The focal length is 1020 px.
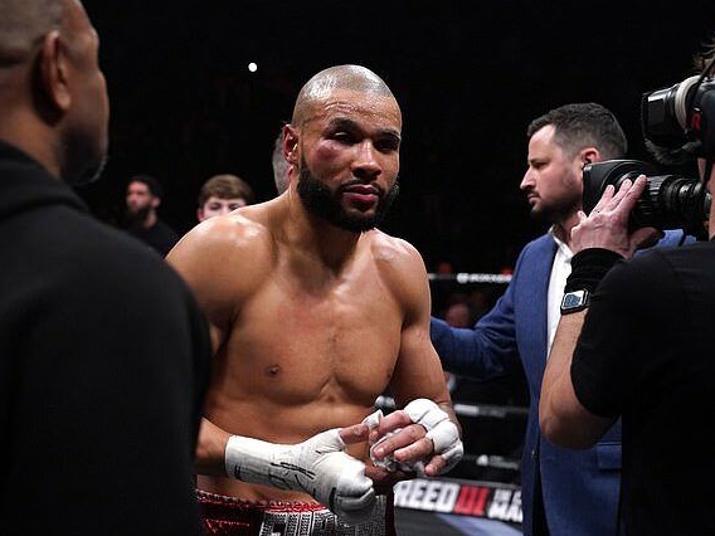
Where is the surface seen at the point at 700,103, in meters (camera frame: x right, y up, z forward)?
(0.36, 0.17, 1.06)

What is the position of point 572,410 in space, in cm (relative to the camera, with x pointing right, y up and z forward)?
(23, -15, 108)

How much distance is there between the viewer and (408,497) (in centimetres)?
410

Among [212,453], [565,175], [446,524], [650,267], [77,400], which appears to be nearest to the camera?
[77,400]

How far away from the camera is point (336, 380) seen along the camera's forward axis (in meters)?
1.63

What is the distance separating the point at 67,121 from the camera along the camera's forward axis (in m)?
0.71

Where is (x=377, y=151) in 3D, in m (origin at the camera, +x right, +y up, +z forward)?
(0.03, 0.19, 1.65)

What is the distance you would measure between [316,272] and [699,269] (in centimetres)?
78

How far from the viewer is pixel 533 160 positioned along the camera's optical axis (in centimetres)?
243

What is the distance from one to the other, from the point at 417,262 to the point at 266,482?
51cm

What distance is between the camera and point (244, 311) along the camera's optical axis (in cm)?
157

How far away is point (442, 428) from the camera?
4.85ft

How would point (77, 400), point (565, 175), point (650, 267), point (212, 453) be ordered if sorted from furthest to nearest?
point (565, 175)
point (212, 453)
point (650, 267)
point (77, 400)

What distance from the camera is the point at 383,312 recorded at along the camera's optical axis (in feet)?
5.57

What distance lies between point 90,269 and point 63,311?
0.10 ft

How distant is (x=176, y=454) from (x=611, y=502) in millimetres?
1588

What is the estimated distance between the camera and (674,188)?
1.22m

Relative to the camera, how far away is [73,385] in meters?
0.59

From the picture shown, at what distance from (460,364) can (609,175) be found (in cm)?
124

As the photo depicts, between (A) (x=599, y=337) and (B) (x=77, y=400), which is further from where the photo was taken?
(A) (x=599, y=337)

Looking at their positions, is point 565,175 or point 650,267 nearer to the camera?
point 650,267

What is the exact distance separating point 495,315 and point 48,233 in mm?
1982

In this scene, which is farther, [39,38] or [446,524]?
[446,524]
